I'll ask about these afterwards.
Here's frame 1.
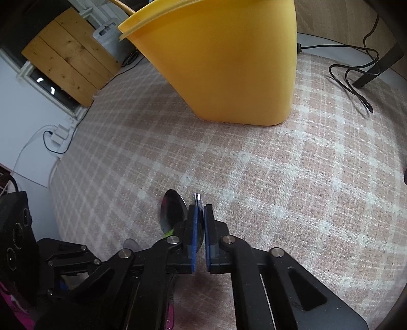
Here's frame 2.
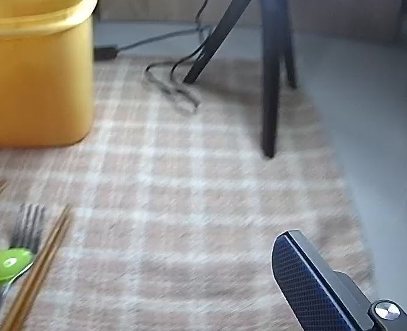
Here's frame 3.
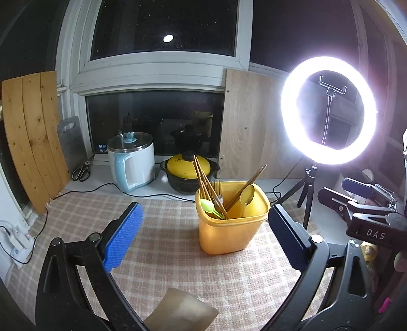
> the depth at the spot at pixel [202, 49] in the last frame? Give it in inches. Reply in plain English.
18.3 inches or so.
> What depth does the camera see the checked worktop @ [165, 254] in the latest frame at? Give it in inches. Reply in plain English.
Around 12.1 inches.
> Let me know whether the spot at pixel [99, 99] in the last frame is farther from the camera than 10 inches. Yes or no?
Yes
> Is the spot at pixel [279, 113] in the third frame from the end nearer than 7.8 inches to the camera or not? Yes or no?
Yes
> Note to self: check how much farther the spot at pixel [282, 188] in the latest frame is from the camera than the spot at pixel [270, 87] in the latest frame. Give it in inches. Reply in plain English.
About 3.5 inches further away.
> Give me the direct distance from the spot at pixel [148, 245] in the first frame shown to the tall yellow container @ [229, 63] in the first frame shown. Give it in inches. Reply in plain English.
They're about 7.3 inches apart.
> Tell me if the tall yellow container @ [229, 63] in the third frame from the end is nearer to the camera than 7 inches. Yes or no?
Yes
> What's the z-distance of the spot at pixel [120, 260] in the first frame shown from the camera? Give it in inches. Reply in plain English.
Estimated at 2.4 inches.
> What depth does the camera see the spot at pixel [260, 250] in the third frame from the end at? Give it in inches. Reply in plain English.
Maybe 2.9 inches.
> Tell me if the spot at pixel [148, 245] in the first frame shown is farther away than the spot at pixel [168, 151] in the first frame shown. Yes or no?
No
